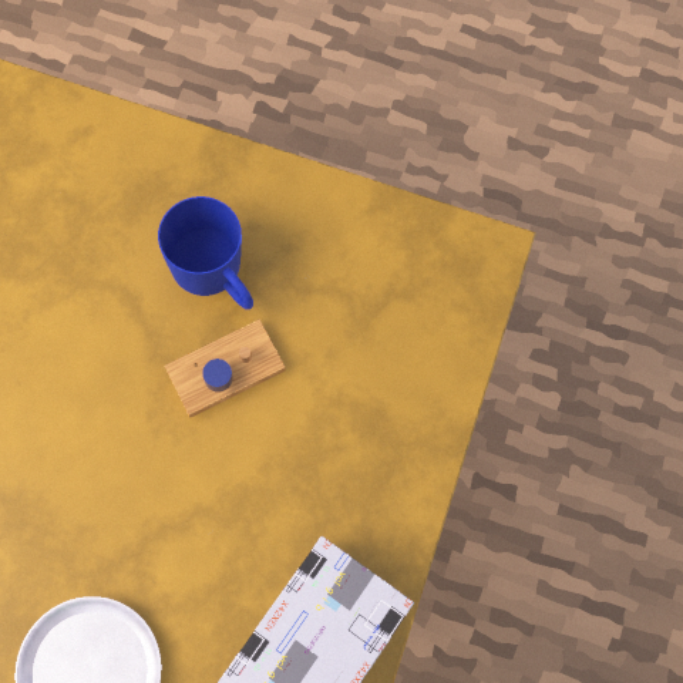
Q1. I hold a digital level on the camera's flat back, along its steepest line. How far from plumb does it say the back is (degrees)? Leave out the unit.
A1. 73

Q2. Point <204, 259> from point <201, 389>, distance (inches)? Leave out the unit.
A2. 6

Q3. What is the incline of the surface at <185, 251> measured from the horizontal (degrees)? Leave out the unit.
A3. 0

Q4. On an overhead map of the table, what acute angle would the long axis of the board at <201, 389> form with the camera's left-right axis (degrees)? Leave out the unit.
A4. 28

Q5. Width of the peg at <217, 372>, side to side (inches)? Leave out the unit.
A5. 1

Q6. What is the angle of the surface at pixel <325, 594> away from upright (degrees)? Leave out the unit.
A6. 90

